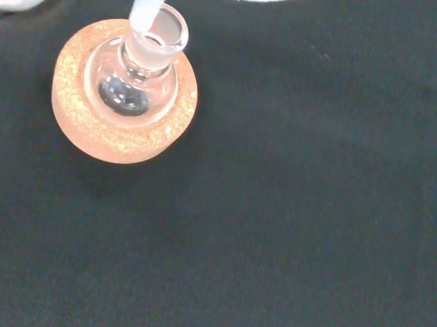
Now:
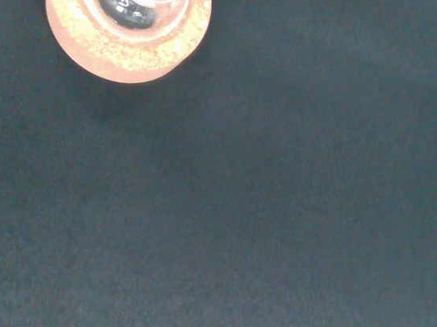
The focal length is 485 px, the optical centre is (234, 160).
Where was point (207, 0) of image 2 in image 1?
[193, 91]
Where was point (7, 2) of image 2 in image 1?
[17, 96]
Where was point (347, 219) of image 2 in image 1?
[329, 287]
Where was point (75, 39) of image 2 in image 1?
[76, 126]
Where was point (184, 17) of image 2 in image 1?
[173, 105]
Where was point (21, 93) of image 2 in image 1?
[25, 175]
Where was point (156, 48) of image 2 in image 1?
[148, 133]
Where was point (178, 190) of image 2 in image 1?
[168, 261]
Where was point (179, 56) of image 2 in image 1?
[169, 138]
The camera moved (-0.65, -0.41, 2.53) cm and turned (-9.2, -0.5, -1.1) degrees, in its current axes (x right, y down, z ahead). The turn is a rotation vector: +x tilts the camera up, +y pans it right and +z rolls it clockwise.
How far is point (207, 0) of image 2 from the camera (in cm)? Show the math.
In image 1: (193, 91)
Lens distortion: small
Corrected for the turn = (193, 91) rotated by (9.2, 0.5, 1.1) degrees = (198, 8)
Parallax in x = 198 − 207 = -9 px, too small to triangulate
Estimated depth ≈ 25.0 cm
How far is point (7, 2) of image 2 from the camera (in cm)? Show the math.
In image 1: (17, 96)
Lens distortion: small
Corrected for the turn = (17, 96) rotated by (9.2, 0.5, 1.1) degrees = (16, 10)
Parallax in x = 16 − 7 = 9 px, too small to triangulate
Estimated depth ≈ 24.2 cm
